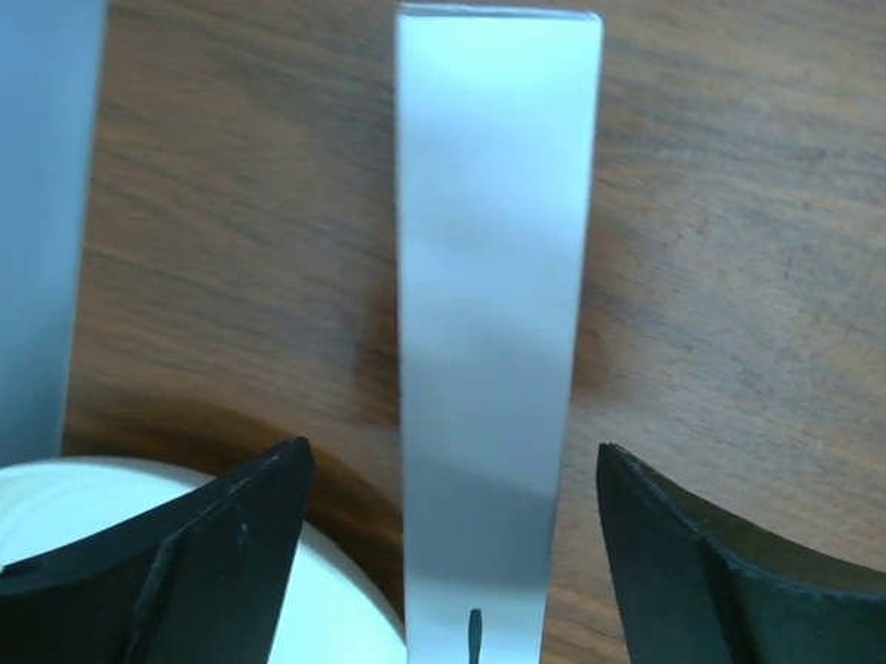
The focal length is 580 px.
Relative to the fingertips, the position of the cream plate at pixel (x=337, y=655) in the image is lower.
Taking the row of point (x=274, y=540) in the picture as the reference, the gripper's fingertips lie above it.
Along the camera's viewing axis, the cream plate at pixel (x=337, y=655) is 20.1 cm out.
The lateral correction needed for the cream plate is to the left.
